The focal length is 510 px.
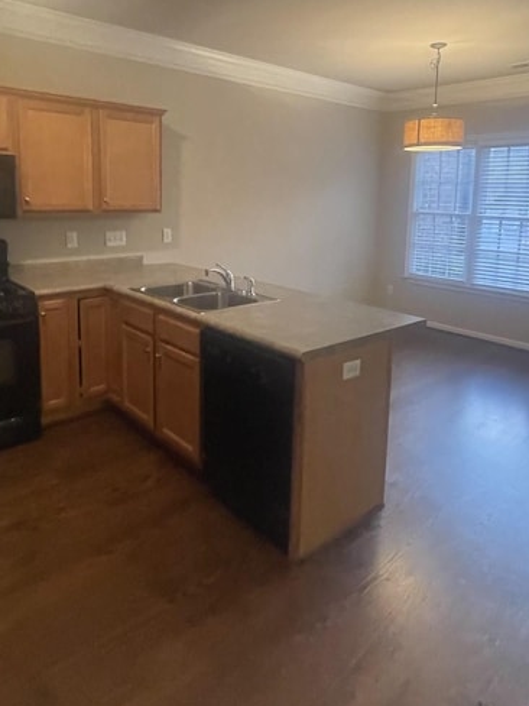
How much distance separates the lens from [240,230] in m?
4.81

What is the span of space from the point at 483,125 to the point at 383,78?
3.83 feet

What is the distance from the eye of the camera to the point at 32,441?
3258mm

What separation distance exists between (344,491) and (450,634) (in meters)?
0.66

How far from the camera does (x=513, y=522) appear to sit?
271cm

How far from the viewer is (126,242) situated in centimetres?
403

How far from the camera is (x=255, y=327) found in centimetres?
239

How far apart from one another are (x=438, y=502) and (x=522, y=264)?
11.0 ft

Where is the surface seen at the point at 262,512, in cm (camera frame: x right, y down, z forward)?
(-1, 70, 253)

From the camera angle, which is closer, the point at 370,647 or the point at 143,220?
the point at 370,647

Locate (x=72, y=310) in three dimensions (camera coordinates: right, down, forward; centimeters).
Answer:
(-124, -30, 329)

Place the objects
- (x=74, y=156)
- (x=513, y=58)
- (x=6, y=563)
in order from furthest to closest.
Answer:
(x=513, y=58)
(x=74, y=156)
(x=6, y=563)

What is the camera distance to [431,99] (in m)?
5.41

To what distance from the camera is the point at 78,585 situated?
7.33 feet

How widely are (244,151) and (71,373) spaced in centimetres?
259

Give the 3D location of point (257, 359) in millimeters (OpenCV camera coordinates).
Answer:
(-32, 5, 2340)

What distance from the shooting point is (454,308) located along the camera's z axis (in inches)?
231

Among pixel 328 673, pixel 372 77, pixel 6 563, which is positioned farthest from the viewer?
pixel 372 77

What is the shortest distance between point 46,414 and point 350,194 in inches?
160

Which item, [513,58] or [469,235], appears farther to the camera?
[469,235]

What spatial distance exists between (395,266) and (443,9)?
3.58m

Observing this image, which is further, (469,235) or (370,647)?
(469,235)

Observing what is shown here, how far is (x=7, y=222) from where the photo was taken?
3.39 metres
